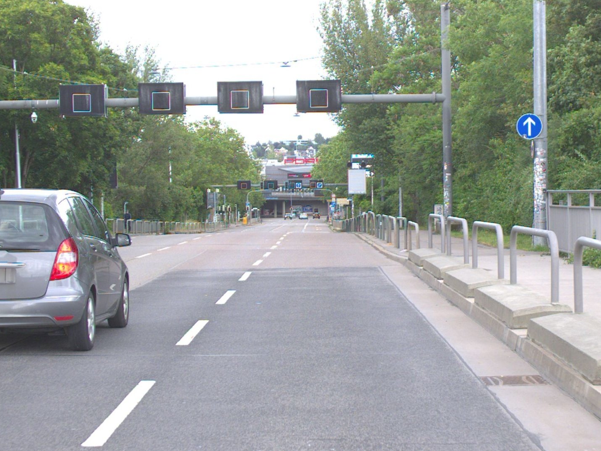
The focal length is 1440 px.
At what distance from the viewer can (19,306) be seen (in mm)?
12640

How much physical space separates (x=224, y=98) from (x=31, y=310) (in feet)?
150

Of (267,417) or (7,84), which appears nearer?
(267,417)

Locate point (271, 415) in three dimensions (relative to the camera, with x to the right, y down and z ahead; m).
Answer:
(-0.20, 1.29, 9.85)

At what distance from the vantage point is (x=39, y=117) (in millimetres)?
71667

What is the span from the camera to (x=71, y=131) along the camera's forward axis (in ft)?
235

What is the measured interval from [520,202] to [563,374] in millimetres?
33556

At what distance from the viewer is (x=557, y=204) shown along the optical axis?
33.9 metres

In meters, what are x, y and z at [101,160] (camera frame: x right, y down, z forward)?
(-10.71, -3.51, 77.66)

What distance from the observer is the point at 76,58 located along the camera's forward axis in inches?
2815

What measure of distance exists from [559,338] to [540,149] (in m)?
29.5

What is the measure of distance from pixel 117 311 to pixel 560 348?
5240 mm

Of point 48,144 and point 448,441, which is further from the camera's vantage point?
point 48,144

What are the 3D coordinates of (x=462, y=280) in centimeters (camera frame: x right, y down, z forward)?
(228, 77, 2019)

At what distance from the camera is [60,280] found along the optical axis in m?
12.7

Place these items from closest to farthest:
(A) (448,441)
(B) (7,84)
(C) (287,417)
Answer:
(A) (448,441) → (C) (287,417) → (B) (7,84)

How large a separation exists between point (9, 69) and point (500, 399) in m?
54.2

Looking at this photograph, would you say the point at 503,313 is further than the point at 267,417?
Yes

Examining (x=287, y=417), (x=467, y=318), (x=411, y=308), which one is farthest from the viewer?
(x=411, y=308)

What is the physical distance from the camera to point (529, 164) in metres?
42.5

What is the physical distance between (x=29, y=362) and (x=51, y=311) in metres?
0.76

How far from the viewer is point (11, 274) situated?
41.5ft

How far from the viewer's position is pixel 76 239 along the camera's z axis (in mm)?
12880
